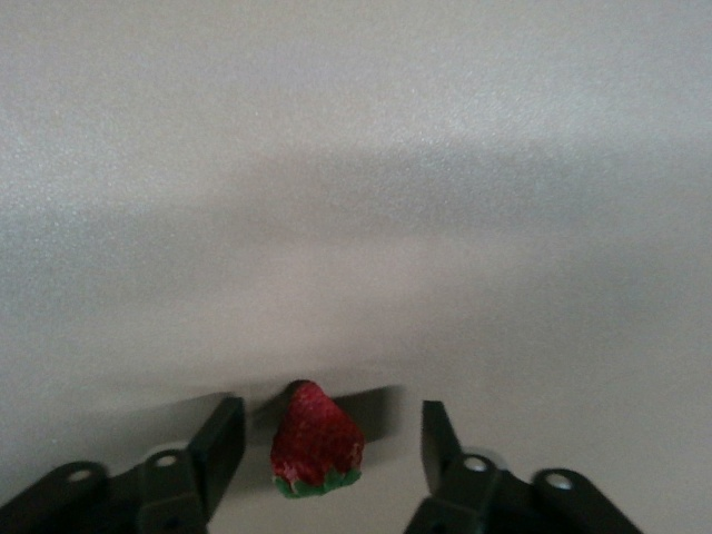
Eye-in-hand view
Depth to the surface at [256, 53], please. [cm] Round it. Around 14cm
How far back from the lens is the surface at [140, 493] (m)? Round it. Around 0.10m
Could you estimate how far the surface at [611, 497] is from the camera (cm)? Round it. Around 19cm
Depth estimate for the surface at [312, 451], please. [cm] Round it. Around 13cm
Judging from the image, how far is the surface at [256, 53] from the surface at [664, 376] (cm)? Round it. Around 21cm
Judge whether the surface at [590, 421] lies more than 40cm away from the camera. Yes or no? No
